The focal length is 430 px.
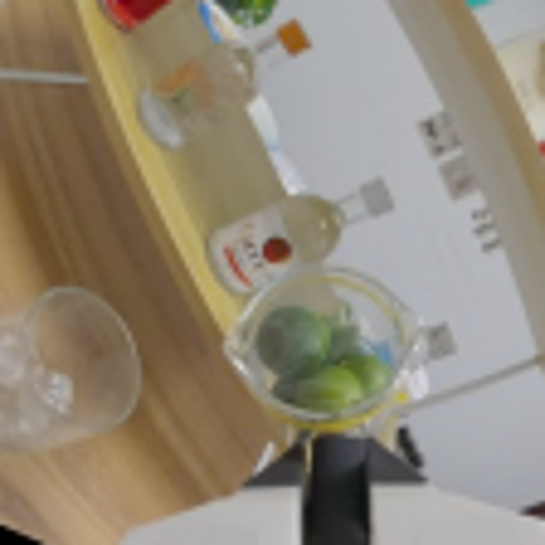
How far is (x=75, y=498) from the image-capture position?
0.807 feet

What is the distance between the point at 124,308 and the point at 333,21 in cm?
189.3

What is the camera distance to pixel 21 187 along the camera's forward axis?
1.003ft

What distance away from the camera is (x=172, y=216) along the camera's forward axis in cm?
21.3

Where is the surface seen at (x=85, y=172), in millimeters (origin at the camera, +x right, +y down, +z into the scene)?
(-187, -94, 383)

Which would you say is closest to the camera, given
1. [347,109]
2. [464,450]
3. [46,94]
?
[46,94]

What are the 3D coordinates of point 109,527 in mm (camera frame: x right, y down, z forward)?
(-126, 191, 256)

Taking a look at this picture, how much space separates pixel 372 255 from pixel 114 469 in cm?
187.6

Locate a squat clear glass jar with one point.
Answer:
(197, 94)

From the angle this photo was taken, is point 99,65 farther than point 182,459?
No

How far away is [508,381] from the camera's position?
2.019 m

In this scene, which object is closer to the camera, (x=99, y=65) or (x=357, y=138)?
(x=99, y=65)

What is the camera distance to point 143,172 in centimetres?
20.2

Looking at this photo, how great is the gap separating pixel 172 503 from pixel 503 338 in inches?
81.86

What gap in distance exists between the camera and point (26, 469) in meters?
0.224

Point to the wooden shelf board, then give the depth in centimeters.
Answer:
(469, 60), 14.5 centimeters

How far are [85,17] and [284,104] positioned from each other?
1.903 m

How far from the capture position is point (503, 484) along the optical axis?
2221mm

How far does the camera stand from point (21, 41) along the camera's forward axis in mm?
332
